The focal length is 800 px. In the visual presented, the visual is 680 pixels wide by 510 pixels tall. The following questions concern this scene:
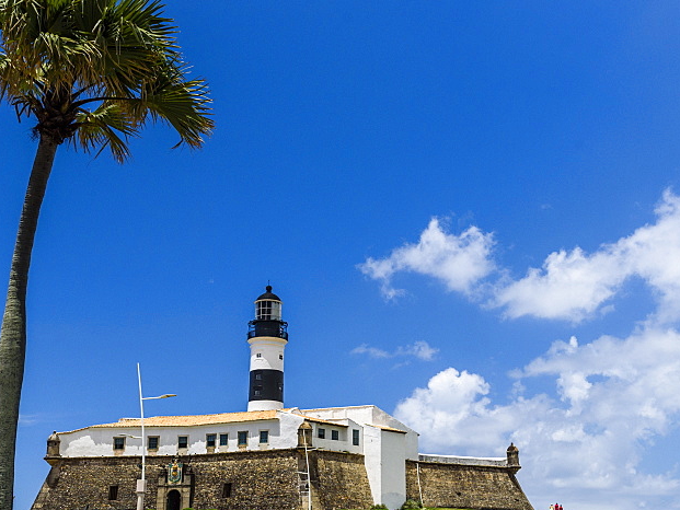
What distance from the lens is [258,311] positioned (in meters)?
62.5

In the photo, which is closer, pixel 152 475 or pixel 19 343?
pixel 19 343

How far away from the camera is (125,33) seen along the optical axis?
14.7m

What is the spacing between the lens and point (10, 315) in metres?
14.1

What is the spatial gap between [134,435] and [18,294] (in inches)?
1759

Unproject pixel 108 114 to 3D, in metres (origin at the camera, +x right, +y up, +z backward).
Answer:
(-4.64, 2.82, -16.44)

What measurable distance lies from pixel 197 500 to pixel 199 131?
138ft

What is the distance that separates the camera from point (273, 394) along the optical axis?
198ft

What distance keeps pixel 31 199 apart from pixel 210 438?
4292 cm

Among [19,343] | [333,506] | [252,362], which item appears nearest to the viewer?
[19,343]

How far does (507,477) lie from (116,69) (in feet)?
176

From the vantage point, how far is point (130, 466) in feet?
182

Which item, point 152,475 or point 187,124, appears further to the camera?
point 152,475

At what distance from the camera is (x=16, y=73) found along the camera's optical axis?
14293 millimetres

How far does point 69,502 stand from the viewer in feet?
179

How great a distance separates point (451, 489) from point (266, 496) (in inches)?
591

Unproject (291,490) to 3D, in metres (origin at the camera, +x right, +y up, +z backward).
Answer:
(-3.08, -15.17, -50.59)

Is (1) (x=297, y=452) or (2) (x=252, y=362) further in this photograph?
(2) (x=252, y=362)

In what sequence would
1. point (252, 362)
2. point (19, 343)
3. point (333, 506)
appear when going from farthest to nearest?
point (252, 362)
point (333, 506)
point (19, 343)

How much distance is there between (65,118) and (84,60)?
1496 millimetres

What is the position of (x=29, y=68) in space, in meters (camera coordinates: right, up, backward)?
(-5.37, 3.21, -14.22)

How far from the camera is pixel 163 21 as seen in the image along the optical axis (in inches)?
604

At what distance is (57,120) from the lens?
49.5ft
